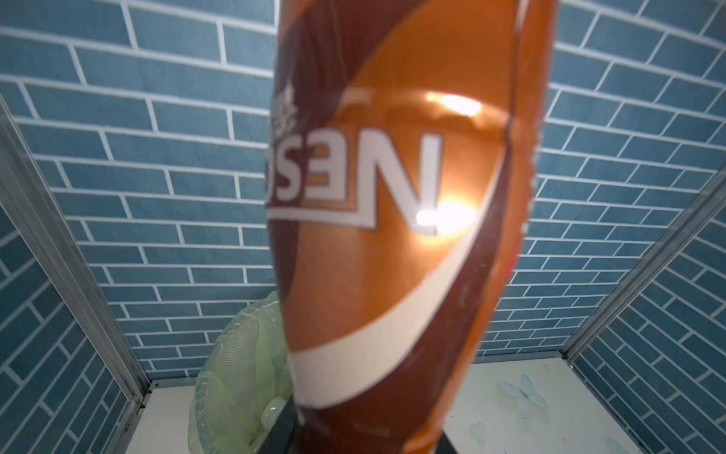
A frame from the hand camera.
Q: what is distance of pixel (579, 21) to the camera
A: about 33.4 centimetres
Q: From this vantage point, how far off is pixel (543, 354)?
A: about 80.5 centimetres
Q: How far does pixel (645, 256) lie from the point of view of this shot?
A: about 63.9 centimetres
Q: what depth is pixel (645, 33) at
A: about 35.4 centimetres
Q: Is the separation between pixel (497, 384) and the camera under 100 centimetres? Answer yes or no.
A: yes
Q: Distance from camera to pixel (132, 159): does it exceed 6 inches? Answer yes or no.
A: yes
